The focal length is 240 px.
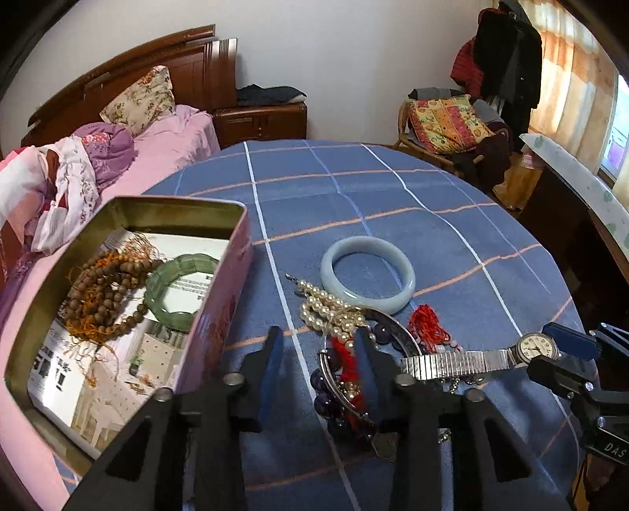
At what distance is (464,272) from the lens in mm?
192

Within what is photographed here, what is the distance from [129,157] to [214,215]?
2.892ft

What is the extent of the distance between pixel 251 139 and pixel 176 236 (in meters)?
1.281

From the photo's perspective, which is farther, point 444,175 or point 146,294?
point 444,175

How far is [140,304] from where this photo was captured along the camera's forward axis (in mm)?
139

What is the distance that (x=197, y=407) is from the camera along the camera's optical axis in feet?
0.207

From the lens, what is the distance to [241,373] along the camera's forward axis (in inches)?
3.24

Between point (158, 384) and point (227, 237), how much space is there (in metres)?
0.125

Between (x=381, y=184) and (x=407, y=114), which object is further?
(x=407, y=114)

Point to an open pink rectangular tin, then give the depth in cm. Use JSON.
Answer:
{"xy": [219, 315], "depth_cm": 12.5}

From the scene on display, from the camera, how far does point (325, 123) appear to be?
1.597 metres

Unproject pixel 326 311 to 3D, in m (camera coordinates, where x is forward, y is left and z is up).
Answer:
(0.149, -0.006, -0.025)

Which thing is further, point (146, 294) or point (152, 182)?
point (152, 182)

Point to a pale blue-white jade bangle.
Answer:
[366,271]

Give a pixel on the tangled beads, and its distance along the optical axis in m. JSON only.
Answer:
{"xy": [337, 318], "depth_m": 0.142}

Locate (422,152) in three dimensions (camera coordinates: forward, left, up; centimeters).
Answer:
(95.4, -49.1, 55.5)

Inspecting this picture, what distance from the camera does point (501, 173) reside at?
2.744 feet

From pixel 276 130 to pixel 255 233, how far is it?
126.9 cm

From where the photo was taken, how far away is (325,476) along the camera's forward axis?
9.4 centimetres

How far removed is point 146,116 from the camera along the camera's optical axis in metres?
0.805
